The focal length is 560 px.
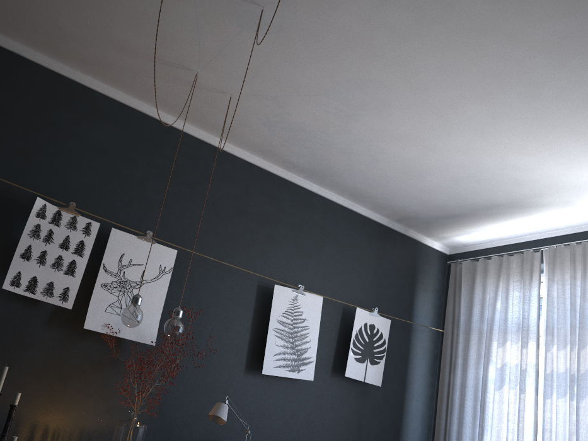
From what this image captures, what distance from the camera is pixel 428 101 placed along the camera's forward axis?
3.28 meters

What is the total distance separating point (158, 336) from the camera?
368cm

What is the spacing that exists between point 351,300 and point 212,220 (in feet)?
4.66

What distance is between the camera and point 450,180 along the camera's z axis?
4.17 metres

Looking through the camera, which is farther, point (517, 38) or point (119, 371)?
point (119, 371)

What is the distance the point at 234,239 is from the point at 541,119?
87.3 inches

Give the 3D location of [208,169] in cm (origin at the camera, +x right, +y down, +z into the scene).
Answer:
(-63, -37, 414)

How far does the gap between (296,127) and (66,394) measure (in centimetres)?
221

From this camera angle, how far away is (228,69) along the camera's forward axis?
3349 millimetres

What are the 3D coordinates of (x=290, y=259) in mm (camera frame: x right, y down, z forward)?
(-30, 307, 4419)

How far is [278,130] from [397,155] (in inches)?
34.0

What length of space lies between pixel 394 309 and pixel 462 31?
9.36ft

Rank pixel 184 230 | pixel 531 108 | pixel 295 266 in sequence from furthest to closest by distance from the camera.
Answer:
1. pixel 295 266
2. pixel 184 230
3. pixel 531 108

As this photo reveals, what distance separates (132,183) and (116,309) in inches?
33.8

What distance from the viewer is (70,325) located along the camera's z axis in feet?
11.1

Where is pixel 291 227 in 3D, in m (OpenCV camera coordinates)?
(-0.02, 0.06, 4.48)

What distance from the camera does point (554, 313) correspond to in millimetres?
4239

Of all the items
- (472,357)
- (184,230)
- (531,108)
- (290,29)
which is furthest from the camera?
(472,357)

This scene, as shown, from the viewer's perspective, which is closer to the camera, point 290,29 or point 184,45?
point 290,29

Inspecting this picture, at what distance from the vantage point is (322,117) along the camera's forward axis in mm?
3663

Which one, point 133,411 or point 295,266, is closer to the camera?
point 133,411

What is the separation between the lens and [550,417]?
3.95 meters

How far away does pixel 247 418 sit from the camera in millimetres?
3942
